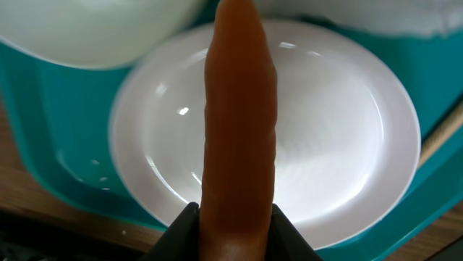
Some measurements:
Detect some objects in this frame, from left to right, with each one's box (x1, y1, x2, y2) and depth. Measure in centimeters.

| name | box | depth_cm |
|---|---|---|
| teal tray | [0, 23, 463, 261] | 17.1 |
| white bowl | [0, 0, 205, 68] | 10.3 |
| white oval plate | [111, 21, 420, 249] | 14.7 |
| wooden stick | [419, 101, 463, 167] | 13.3 |

